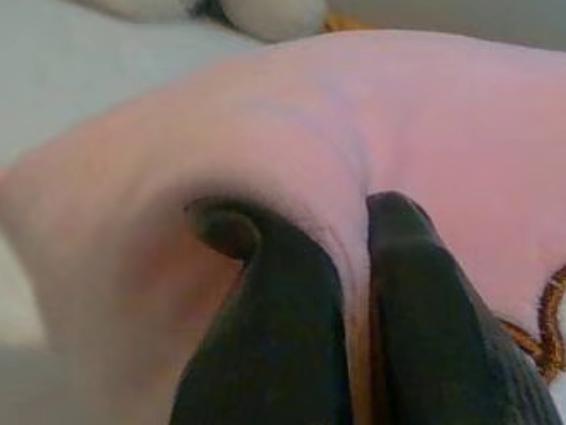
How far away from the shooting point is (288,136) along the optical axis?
0.09m

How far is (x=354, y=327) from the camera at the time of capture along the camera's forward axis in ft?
0.24

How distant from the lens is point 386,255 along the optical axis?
7.6 centimetres

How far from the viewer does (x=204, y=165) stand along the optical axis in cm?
9.2

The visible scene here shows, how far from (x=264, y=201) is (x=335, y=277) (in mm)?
14

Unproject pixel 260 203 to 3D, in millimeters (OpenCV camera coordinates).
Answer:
(-3, -1, 82)

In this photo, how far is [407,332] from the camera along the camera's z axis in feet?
0.22

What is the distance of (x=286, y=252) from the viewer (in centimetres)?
7.4

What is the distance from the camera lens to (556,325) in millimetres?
103

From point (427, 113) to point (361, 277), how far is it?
65 mm

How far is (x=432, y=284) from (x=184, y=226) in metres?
0.04

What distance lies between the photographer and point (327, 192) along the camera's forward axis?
8.5cm

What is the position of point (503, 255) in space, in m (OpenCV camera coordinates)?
(0.036, 0.007, 0.115)

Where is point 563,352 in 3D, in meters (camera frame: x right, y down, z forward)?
(0.039, 0.019, 0.098)

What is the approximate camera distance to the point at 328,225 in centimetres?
7.9

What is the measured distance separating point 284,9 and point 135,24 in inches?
10.91
